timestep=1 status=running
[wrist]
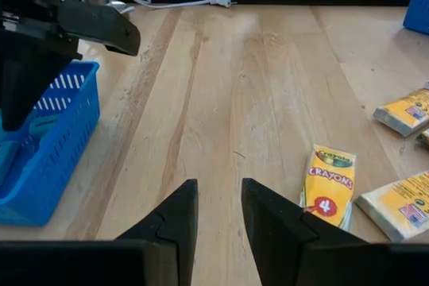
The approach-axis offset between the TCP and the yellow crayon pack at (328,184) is 7.8 cm.
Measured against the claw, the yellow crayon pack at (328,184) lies right.
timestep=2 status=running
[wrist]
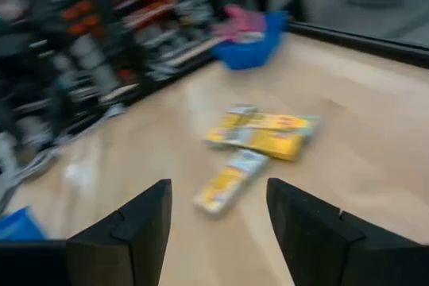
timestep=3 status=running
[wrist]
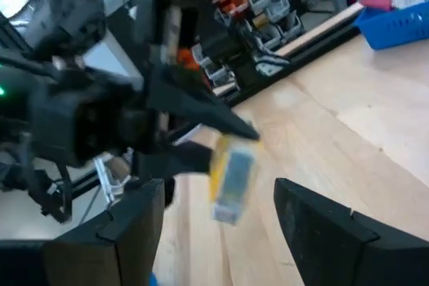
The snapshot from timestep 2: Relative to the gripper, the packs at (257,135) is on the right.
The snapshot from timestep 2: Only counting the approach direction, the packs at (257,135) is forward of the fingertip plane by 24.3 cm.
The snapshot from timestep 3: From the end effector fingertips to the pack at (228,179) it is 4.0 cm.
